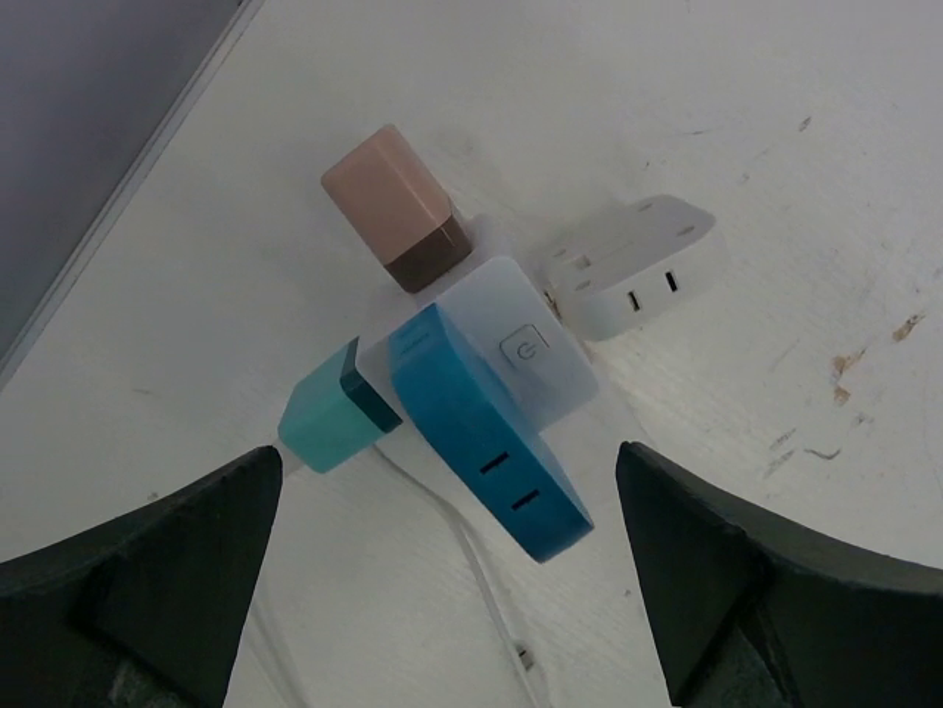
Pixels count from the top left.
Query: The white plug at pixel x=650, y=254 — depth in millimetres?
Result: The camera is 179 millimetres from the white plug at pixel x=650, y=254.
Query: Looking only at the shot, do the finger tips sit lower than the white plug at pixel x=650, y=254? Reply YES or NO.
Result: YES.
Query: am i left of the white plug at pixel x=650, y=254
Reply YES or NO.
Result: YES.
